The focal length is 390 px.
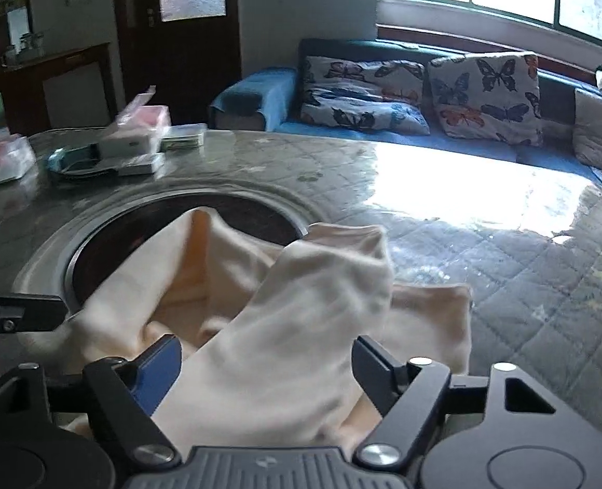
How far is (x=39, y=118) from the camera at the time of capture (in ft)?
7.320

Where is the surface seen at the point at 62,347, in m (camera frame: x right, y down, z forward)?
(-0.180, 0.079, 0.246)

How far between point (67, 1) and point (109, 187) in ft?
8.455

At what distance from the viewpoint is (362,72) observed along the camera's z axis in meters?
1.777

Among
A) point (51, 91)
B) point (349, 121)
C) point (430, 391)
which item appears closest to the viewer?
point (430, 391)

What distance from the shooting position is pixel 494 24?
2.100 meters

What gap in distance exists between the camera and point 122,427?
0.060m

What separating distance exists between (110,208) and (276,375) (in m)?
0.321

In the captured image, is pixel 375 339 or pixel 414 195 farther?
pixel 414 195

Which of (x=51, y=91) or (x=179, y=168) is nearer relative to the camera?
(x=179, y=168)

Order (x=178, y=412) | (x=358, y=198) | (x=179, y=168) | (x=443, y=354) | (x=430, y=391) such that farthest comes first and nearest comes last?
(x=179, y=168) → (x=358, y=198) → (x=443, y=354) → (x=178, y=412) → (x=430, y=391)

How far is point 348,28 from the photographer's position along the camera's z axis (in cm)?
187.2

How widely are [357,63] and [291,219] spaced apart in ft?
5.482

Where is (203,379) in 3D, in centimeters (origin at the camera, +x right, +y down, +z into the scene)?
(-5.4, 7.6, 20.3)

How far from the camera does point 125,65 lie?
7.278 feet

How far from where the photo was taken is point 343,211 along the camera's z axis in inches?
16.35

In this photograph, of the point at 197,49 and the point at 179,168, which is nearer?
the point at 179,168

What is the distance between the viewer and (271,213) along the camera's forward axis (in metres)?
0.416

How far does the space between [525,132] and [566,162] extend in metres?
0.266

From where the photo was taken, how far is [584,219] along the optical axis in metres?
0.424

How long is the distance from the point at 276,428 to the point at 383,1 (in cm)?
273.3

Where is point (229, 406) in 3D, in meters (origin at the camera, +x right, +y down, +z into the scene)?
(-0.037, 0.087, 0.192)

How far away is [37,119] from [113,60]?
738 mm
